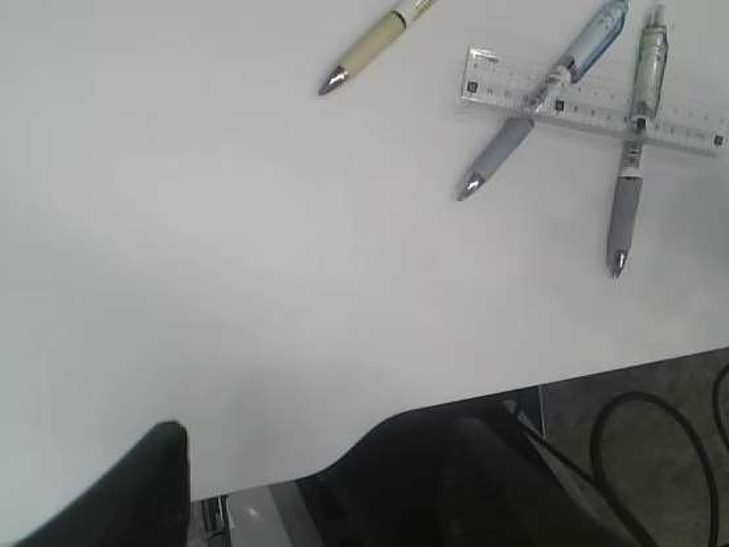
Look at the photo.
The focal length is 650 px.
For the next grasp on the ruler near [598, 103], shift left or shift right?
Right
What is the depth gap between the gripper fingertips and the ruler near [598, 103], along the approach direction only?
Around 27.8 cm
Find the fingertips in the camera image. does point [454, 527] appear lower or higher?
Lower
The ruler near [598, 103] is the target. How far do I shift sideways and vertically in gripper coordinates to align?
15.8 cm to the right and 4.3 cm up
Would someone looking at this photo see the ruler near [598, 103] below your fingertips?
No
